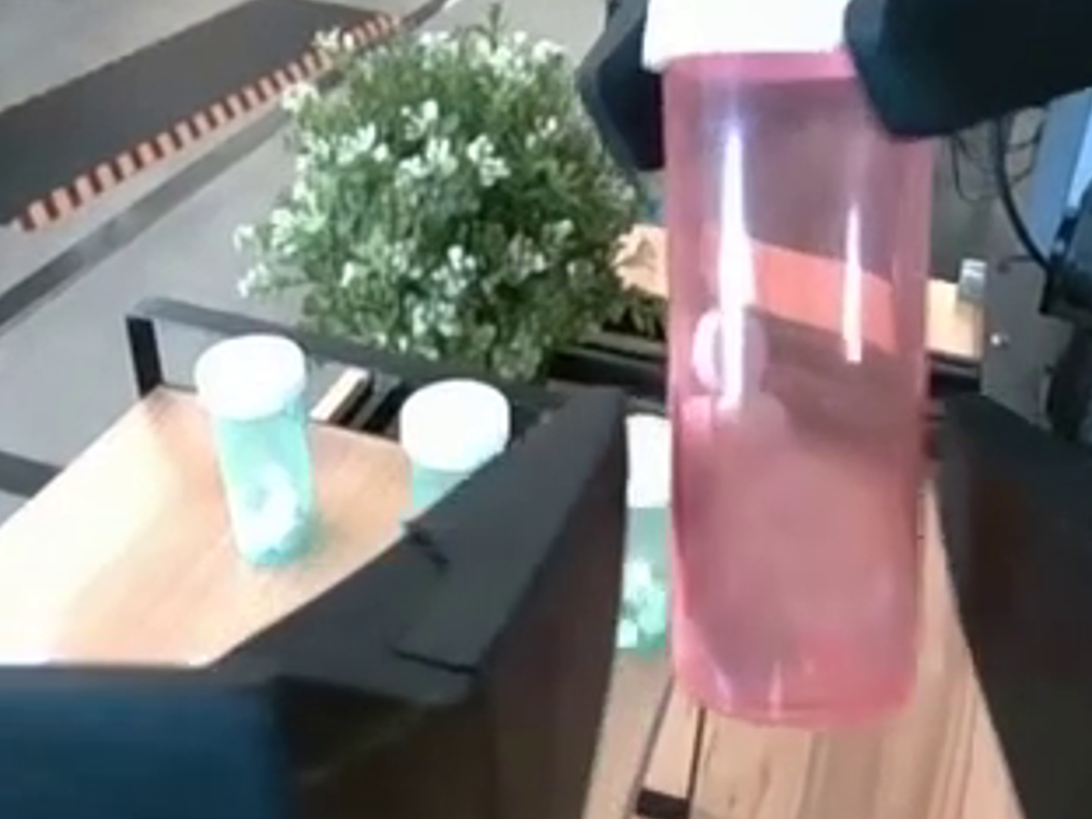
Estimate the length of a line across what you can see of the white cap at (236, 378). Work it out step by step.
Physical size ≈ 2.8 cm
Edges: (194, 378), (306, 378)
Apparent size = 306 - 194 = 112 px
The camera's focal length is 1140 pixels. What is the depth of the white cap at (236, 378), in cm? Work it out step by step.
Depth = focal length · physical size / apparent size = 1140 · 2.8 / 112 = 28.5 cm
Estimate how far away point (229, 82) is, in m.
2.939
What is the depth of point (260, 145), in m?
2.664
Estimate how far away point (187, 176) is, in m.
2.506
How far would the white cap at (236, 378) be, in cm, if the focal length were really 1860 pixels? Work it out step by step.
Depth = focal length · physical size / apparent size = 1860 · 2.8 / 112 = 46.5 cm
